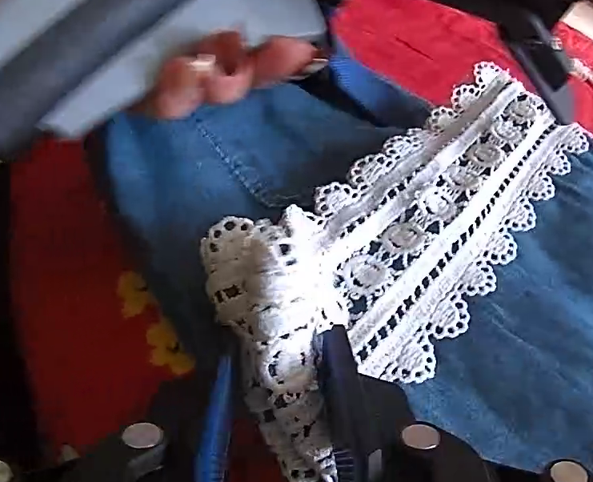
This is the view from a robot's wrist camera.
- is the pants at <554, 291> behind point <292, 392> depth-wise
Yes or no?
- Yes.
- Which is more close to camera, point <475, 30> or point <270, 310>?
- Point <270, 310>.
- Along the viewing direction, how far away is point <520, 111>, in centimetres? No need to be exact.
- 21 cm.
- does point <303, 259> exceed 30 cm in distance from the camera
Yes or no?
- No.
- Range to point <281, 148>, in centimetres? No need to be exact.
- 20 cm.
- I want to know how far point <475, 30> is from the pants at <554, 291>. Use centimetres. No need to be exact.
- 33 cm.
